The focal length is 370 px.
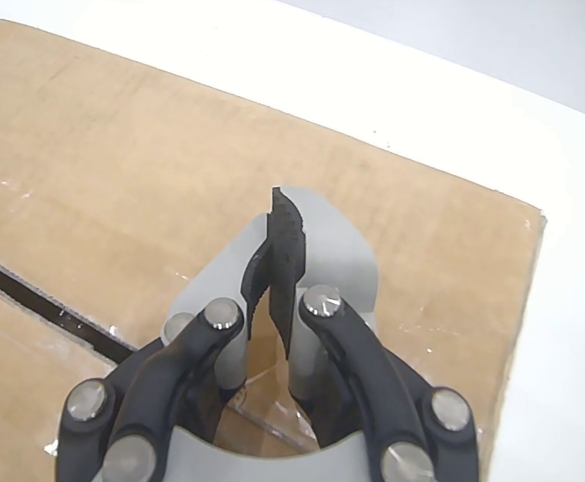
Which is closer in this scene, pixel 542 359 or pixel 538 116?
pixel 542 359

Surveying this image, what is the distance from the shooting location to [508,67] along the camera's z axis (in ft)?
4.395

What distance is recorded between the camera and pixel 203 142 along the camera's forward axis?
0.159 m

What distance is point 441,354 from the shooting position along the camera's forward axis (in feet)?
0.403

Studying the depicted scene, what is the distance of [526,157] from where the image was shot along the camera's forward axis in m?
0.363

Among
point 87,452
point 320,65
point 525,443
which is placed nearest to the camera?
point 87,452

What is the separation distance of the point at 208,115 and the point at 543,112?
39.3 cm

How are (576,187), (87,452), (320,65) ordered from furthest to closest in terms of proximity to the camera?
1. (320,65)
2. (576,187)
3. (87,452)

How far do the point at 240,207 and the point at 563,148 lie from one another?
1.250 feet

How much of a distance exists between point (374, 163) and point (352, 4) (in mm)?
1649

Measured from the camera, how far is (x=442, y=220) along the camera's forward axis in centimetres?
14.4

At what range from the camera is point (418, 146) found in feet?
1.202

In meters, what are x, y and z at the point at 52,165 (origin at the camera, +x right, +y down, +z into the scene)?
(-0.105, -0.032, 0.151)

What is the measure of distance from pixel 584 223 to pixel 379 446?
0.370 metres

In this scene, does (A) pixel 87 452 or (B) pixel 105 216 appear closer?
(A) pixel 87 452

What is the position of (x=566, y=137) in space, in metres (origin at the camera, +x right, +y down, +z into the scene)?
(0.283, -0.106, 0.376)

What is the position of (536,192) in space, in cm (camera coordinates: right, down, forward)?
(22.8, -4.5, 34.6)

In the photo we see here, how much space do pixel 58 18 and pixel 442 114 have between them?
1.674 ft

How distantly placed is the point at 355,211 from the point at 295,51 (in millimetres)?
357

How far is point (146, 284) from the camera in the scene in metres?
0.131

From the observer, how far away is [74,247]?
0.136 m

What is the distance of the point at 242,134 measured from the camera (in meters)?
0.162

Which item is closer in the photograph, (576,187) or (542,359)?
(542,359)
